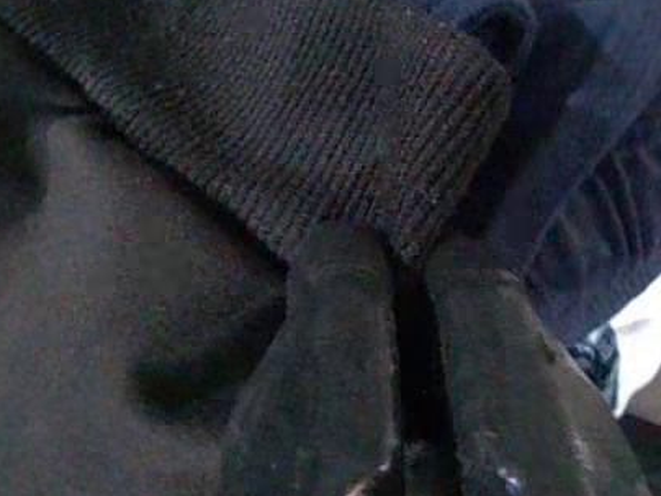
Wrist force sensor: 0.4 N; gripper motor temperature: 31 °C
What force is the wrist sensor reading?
0.4 N
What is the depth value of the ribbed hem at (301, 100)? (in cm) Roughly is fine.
11
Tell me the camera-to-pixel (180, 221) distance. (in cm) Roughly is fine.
11
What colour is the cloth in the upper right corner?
Dark navy blue
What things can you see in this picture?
Two gripper fingers, dark ribbed fabric, smooth dark cloth, navy blue fabric, something white
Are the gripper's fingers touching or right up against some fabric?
Yes, the fingertips are right at the edge of the fabric.
